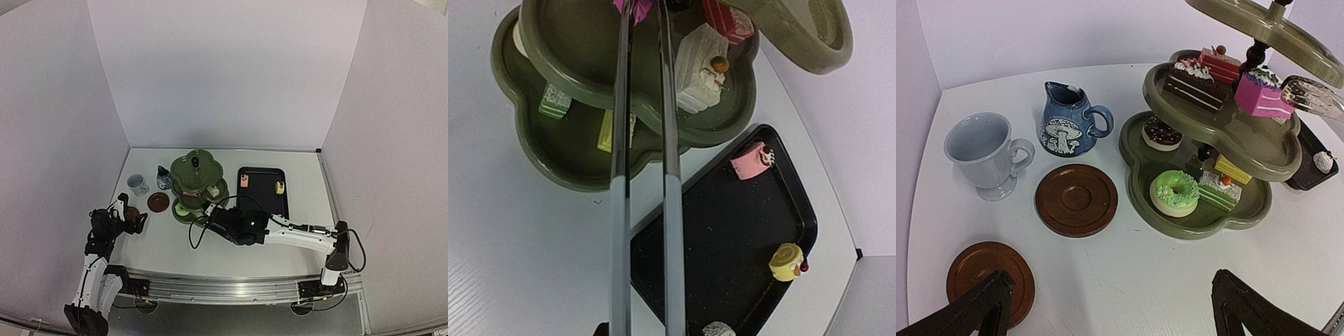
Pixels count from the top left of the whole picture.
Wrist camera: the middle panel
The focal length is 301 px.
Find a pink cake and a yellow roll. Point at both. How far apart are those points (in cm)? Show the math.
Pink cake: pixel (754, 159), depth ≈ 39.6 cm
Yellow roll: pixel (786, 261), depth ≈ 42.1 cm
Difference in the image plane ≈ 16.7 cm
Depth difference = 42.1 - 39.6 = 2.5 cm
Straight-line distance = √(difference in the image plane² + depth difference²) = √(16.7² + 2.5²) = 16.9 cm
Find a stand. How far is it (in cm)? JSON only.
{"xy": [527, 21], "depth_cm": 16.9}
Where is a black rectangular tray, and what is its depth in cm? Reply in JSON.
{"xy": [727, 235], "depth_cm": 40.9}
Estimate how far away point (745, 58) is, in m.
0.264
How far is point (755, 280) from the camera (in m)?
0.428
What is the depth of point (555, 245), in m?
0.292
